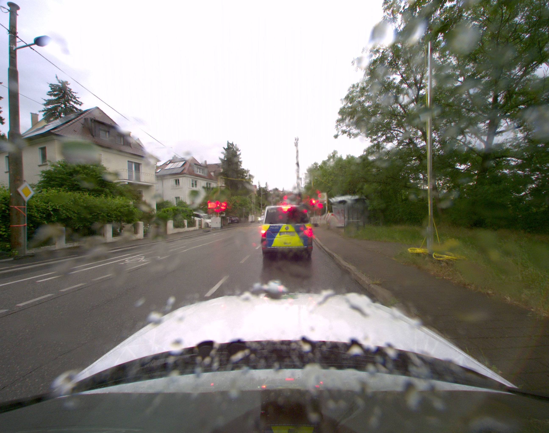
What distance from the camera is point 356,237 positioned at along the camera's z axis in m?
12.0

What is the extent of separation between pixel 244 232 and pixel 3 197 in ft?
43.7

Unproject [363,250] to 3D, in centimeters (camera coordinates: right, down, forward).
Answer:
(332, 136, 804)

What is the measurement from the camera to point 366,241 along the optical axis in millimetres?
10558

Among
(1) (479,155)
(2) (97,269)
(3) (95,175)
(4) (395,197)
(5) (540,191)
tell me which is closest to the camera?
(2) (97,269)

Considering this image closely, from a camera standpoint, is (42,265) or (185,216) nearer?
(42,265)

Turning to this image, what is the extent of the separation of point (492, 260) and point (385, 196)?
613 inches

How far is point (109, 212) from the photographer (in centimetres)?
1181

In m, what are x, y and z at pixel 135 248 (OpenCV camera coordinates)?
(-6.99, 1.61, 10.06)

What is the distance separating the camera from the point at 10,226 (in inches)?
304

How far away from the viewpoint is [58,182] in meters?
13.2

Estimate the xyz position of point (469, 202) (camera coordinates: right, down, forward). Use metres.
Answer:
(9.69, -0.66, 10.43)

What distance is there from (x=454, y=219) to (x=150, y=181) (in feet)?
91.4

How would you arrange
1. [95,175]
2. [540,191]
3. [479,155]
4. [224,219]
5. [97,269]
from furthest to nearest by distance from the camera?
1. [224,219]
2. [95,175]
3. [479,155]
4. [540,191]
5. [97,269]

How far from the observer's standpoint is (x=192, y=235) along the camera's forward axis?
1667cm

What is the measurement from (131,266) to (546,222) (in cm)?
2003

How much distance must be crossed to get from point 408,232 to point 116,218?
16.8 meters

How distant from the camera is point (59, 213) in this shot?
30.6ft

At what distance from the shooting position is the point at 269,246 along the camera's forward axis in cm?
716

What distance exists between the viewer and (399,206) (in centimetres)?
1593

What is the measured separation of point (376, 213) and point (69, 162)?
26.4 meters
